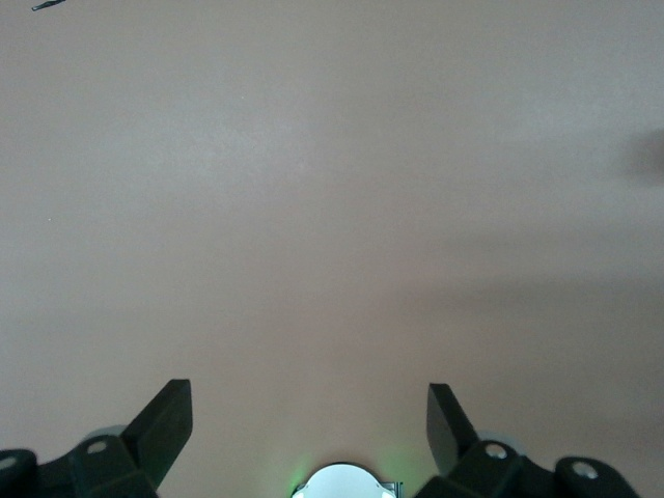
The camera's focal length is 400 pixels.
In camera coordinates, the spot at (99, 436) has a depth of 10.7 cm.
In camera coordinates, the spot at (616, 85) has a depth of 58.6 cm.
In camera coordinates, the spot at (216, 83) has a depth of 61.3 cm.
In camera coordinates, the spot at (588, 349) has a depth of 66.0 cm.
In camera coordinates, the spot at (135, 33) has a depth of 60.6 cm.
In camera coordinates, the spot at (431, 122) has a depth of 60.9 cm.
